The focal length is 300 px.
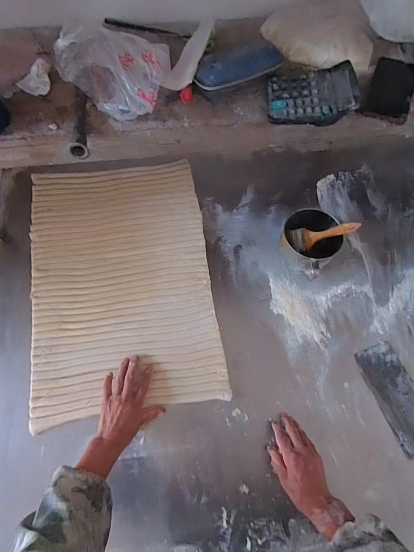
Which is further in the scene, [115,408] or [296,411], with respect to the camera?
[296,411]

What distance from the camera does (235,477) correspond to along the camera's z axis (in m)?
0.611

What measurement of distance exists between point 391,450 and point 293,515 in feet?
0.815

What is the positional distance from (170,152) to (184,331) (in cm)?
38.9

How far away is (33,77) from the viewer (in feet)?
1.883

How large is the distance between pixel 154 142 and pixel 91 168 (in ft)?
1.578

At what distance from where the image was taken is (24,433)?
0.638 metres

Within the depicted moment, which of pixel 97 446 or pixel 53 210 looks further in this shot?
pixel 53 210

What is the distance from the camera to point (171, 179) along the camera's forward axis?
89.9 cm

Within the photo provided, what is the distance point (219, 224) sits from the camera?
2.757 ft

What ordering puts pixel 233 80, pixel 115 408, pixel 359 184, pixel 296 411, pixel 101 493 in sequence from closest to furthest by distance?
pixel 101 493 < pixel 233 80 < pixel 115 408 < pixel 296 411 < pixel 359 184

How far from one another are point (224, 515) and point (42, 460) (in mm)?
392

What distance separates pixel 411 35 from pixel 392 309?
583mm

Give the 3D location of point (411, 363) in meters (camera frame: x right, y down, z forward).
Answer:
(0.481, 0.205, 0.697)

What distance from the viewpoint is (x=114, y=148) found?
549 mm

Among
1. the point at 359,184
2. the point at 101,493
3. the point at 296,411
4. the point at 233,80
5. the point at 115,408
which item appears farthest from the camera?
the point at 359,184

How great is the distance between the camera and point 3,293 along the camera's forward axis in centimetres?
76.4

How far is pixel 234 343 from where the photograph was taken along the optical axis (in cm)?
71.6

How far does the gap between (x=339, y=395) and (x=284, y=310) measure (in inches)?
8.76

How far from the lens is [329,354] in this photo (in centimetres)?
70.4

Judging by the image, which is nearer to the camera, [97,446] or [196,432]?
[97,446]

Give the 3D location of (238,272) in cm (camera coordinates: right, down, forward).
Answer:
(8.3, -0.9, 78.5)

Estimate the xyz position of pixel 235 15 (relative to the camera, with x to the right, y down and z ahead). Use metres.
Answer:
(0.071, -0.639, 0.727)
